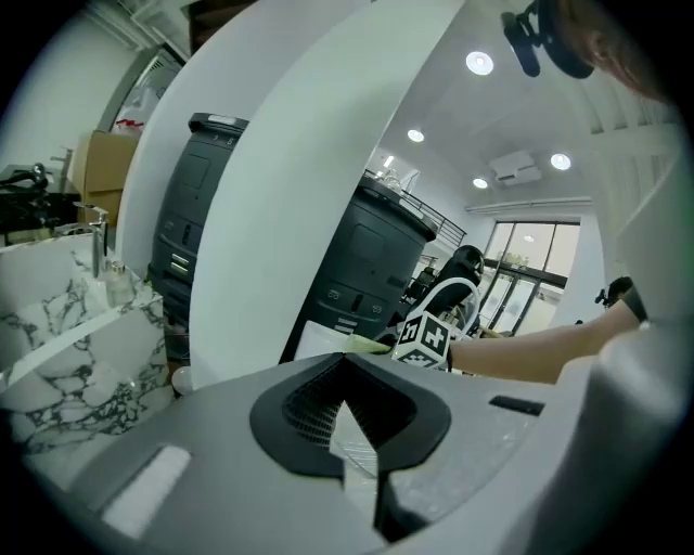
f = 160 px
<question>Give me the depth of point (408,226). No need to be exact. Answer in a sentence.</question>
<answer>From the lens, point (408,226) is about 70cm away.</answer>
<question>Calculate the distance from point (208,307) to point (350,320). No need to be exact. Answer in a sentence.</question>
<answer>A straight line from point (208,307) to point (350,320) would be 59cm long.</answer>
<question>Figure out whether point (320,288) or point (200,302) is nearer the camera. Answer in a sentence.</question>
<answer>For point (200,302) versus point (320,288), closer to the camera is point (200,302).</answer>
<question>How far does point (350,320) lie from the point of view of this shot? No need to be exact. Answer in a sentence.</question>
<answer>The depth at point (350,320) is 75cm.</answer>
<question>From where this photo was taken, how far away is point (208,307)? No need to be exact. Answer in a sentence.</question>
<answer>From where the picture was taken, point (208,307) is about 26cm away.</answer>
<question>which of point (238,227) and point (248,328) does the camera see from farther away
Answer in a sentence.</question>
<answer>Of point (238,227) and point (248,328), the one farther from the camera is point (248,328).</answer>
